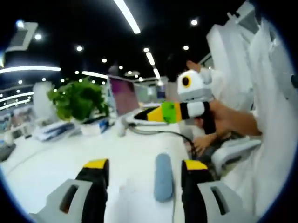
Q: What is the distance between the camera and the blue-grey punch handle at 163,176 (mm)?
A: 99
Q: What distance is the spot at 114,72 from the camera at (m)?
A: 1.715
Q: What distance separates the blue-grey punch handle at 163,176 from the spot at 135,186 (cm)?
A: 6.7
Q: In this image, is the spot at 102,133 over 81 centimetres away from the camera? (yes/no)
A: no
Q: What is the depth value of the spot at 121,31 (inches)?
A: 81.2
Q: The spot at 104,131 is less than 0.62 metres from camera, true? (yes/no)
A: yes
